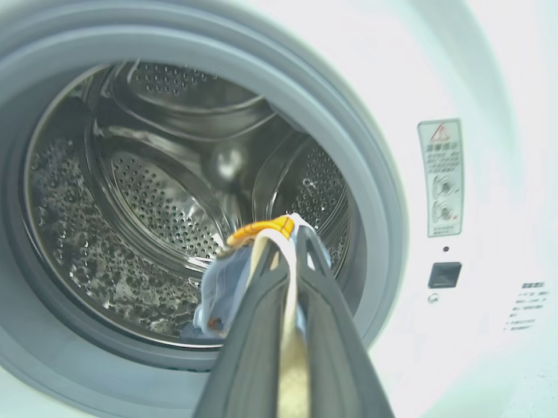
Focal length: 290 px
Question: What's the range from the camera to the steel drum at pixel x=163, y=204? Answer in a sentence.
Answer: Relative to the camera, the steel drum at pixel x=163, y=204 sits at a depth of 57 cm.

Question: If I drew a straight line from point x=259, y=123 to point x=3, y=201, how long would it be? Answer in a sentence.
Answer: The 3D distance between point x=259, y=123 and point x=3, y=201 comes to 34 cm.

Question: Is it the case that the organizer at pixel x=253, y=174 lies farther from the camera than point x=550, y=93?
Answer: No organizer in view, so I can't say.

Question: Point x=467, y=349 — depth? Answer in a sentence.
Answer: Point x=467, y=349 appears at a camera distance of 22 cm.

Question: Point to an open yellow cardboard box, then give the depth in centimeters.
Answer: I can't answer that: there isn't an open yellow cardboard box in the photo.

